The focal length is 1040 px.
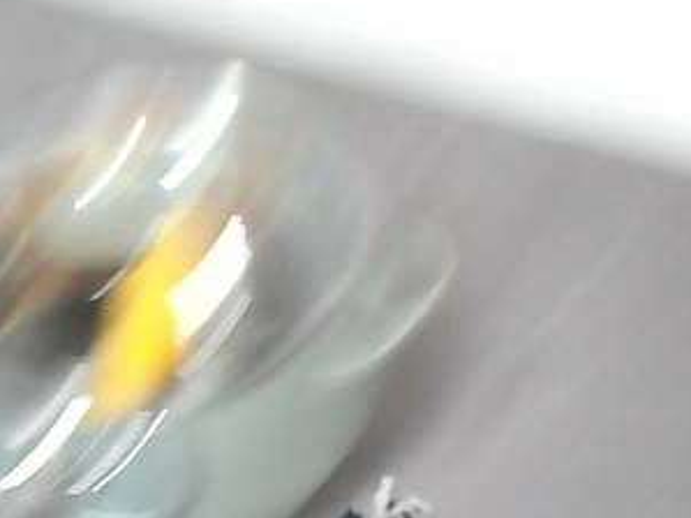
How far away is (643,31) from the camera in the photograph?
0.817 m

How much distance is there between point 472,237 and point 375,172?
101 mm

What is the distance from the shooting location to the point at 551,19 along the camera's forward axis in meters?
0.848

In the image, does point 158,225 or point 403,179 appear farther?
point 403,179

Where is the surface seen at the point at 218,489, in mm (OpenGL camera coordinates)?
(-59, -108, -483)

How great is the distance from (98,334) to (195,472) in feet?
0.530

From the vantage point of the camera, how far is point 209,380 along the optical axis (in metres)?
0.459

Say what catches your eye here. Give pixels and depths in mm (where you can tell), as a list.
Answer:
- corn [142, 317]: 567 mm
- shiny lid [218, 186]

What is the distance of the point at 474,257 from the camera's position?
736 millimetres

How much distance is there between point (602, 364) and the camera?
0.660m

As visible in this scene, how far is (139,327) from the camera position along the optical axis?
22.26 inches

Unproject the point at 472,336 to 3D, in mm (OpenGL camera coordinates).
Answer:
(83, -51, -677)

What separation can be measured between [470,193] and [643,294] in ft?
0.510

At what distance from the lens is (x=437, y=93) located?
88.9 cm

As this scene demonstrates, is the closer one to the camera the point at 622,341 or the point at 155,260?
the point at 155,260

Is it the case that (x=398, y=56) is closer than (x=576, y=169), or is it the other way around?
(x=576, y=169)

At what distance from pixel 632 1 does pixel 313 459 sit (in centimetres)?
47.2

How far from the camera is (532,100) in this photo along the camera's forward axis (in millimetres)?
885
